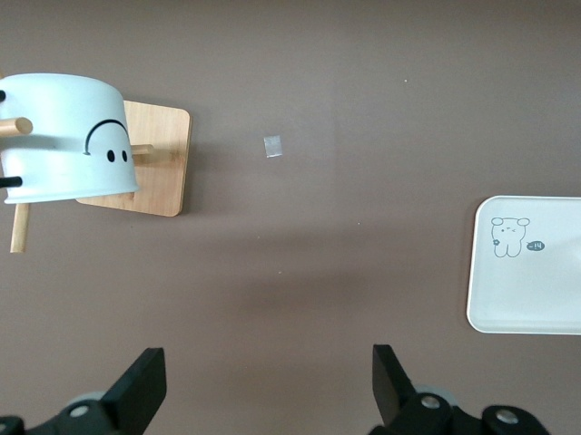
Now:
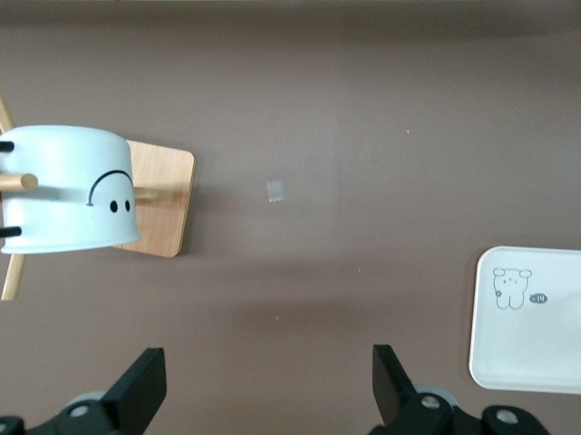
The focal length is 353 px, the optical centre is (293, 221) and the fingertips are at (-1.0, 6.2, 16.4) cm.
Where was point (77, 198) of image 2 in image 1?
[74, 147]
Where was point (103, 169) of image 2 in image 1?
[98, 117]
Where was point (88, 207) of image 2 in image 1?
[85, 156]
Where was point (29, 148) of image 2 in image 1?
[22, 96]
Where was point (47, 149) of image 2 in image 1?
[40, 97]
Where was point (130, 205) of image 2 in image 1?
[127, 155]
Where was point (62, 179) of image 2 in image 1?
[57, 128]
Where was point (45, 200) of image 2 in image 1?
[43, 149]
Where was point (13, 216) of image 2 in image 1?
[12, 166]
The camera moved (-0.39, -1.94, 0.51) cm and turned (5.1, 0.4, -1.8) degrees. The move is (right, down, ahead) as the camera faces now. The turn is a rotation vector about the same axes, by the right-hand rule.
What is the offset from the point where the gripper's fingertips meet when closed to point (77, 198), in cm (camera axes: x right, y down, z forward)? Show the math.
Same point in image 1: (74, 147)
Lens distortion: small
Corrected for the turn = (74, 147) rotated by (-5.1, -0.4, 1.8) degrees = (76, 172)
Shift in y = 172 - 198 = -26 px
Pixels from centre = 172 - 221 = -49 px
Depth = (focal length * move down - pixels from centre * move ahead) / shift = (353 * (-1.94) - (-49) * 0.51) / (-26) = (-684.82 - (-24.99)) / (-26) = -659.83 / (-26) = 25.4 cm
Right of the camera ~ -15.7 cm
Down from the camera ~ -1.6 cm
From the fingertips = (right, down, depth) - fingertips = (-15.7, -1.6, 25.4) - (-1.0, 6.2, 16.4) = (-14.7, -7.8, 9.0) cm
Between the fingers? no
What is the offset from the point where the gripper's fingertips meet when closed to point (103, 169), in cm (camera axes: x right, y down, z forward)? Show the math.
Same point in image 1: (98, 117)
Lens distortion: small
Corrected for the turn = (98, 117) rotated by (-5.1, -0.4, 1.8) degrees = (102, 144)
Shift in y = 144 - 169 = -25 px
Pixels from centre = 144 - 221 = -77 px
Depth = (focal length * move down - pixels from centre * move ahead) / shift = (353 * (-1.94) - (-77) * 0.51) / (-25) = (-684.82 - (-39.27)) / (-25) = -645.55 / (-25) = 25.8 cm
Right of the camera ~ -14.0 cm
Down from the camera ~ -3.9 cm
From the fingertips = (right, down, depth) - fingertips = (-14.0, -3.9, 25.8) - (-1.0, 6.2, 16.4) = (-13.0, -10.1, 9.4) cm
Between the fingers? no
